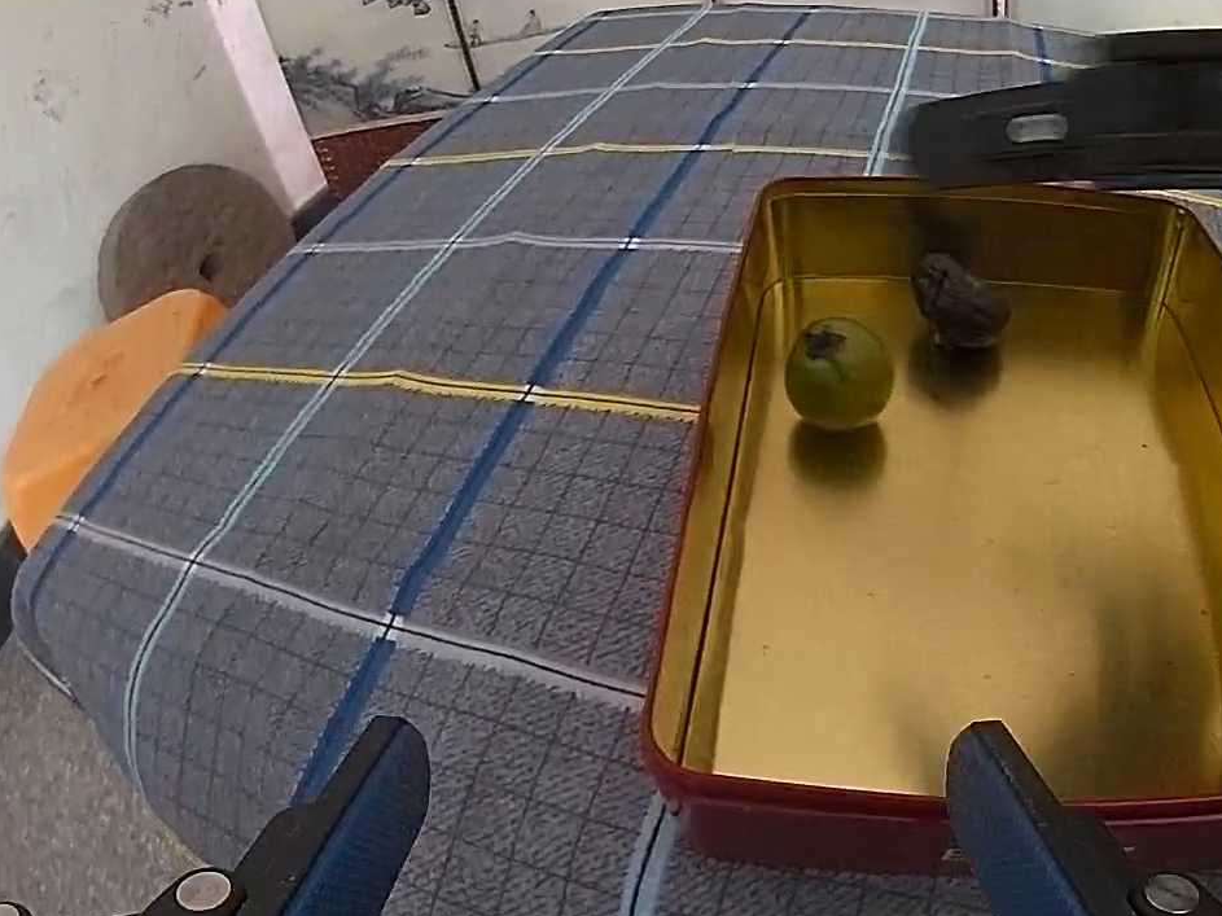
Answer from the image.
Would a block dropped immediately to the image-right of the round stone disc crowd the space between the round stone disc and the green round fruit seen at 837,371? Yes.
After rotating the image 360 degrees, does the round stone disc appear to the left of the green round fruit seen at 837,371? Yes.
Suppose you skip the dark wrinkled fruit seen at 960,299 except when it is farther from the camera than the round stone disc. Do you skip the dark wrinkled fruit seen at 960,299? Yes.
